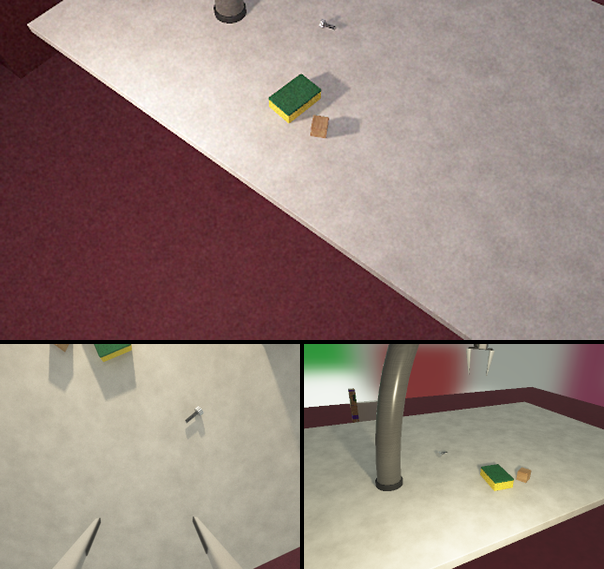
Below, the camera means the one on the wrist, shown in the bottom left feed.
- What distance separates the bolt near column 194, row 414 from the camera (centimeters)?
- 39.8 cm
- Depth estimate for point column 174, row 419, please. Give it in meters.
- 0.414 m
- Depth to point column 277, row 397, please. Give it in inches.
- 16.3 in
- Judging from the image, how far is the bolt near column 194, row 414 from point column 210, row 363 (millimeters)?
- 122 mm
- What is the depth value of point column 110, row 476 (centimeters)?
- 44.4 cm
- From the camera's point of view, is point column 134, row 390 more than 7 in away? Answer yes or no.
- yes
